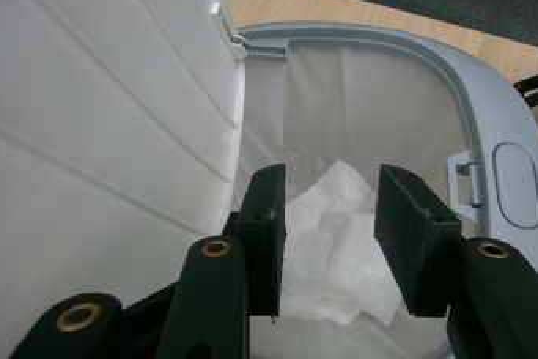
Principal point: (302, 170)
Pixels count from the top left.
where is the grey oval button relative to the camera? answer as x, y, z in cm, using x right, y down, z forward. [9.8, 1.1, 15.4]
pos of the white tissue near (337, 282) relative to cam, x right, y down, z forward, in cm [2.0, 6.2, 19.0]
Compute the position of the lid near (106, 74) relative to the camera in cm. Axis convention: x right, y down, z forward. [-6.0, -2.9, 10.4]
